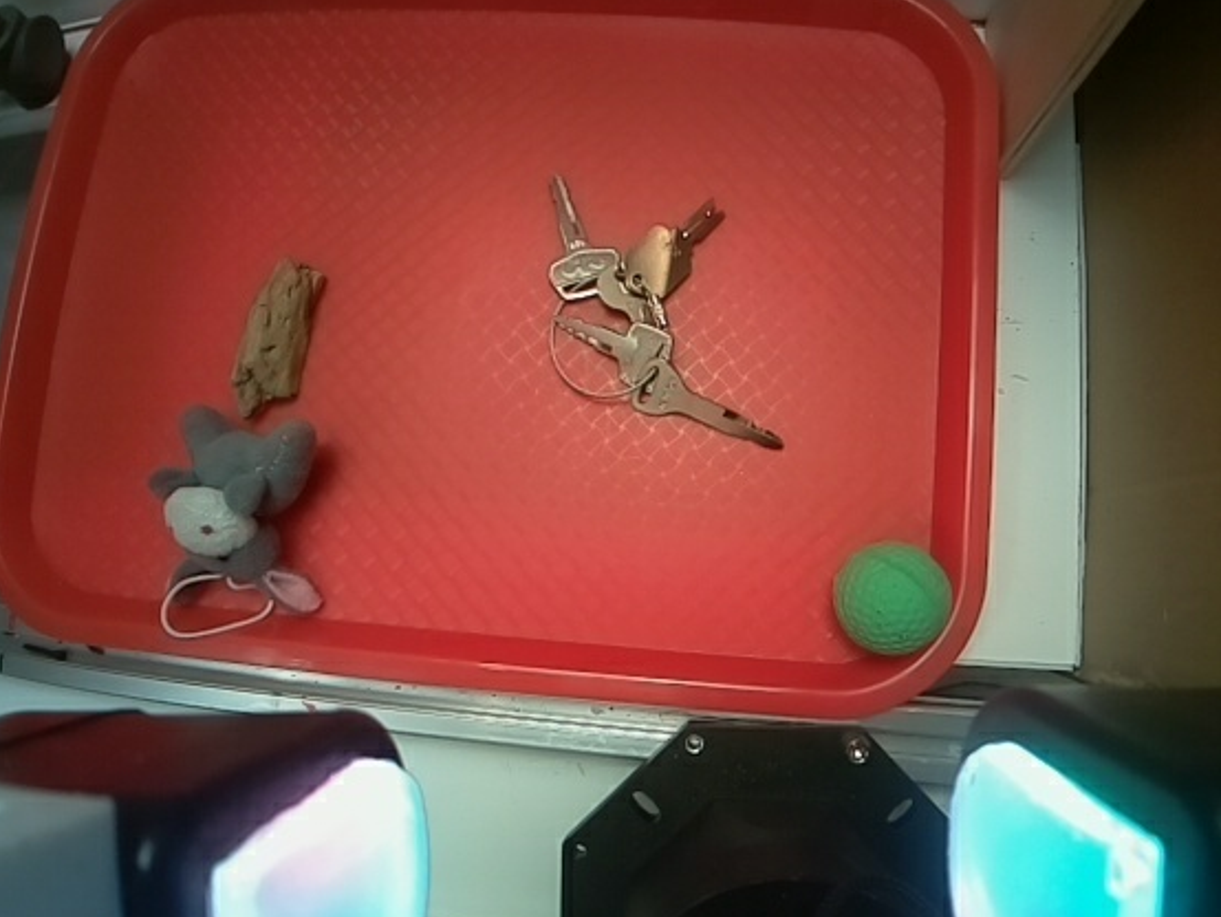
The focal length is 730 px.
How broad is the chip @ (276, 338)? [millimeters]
approximately 27 millimeters
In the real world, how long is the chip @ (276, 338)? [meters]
approximately 0.065 meters
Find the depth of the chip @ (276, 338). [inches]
approximately 11.5 inches
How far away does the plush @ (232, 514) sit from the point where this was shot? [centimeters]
approximately 26.3 centimeters
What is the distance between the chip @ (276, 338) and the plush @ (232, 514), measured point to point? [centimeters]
approximately 7.8 centimeters
